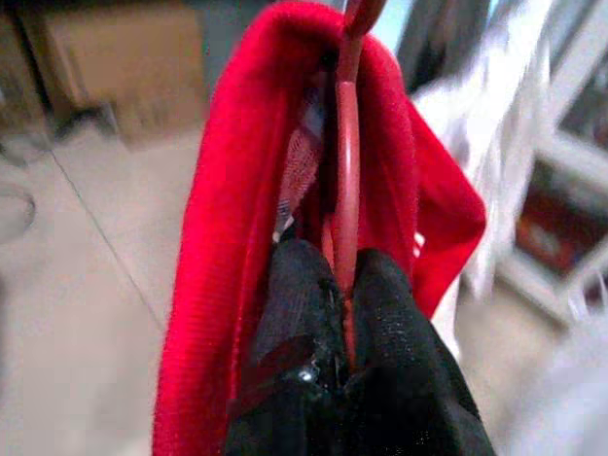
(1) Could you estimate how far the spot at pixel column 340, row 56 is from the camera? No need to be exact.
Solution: 9 cm
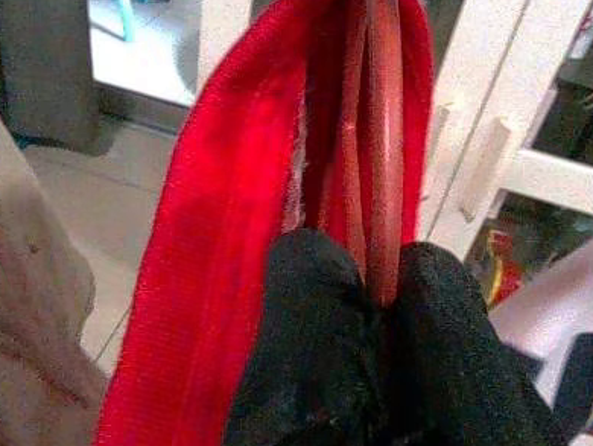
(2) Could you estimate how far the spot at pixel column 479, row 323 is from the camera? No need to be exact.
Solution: 7 cm
